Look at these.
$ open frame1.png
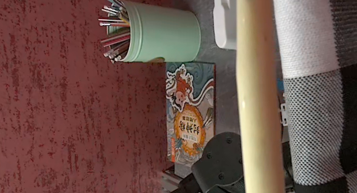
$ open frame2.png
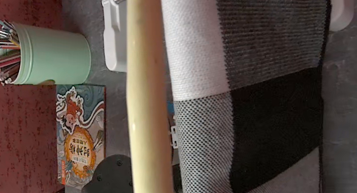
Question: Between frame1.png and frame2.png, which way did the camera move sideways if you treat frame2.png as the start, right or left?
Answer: left

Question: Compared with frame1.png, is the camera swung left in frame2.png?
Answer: no

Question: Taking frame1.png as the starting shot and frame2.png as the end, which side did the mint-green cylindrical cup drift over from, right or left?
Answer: right

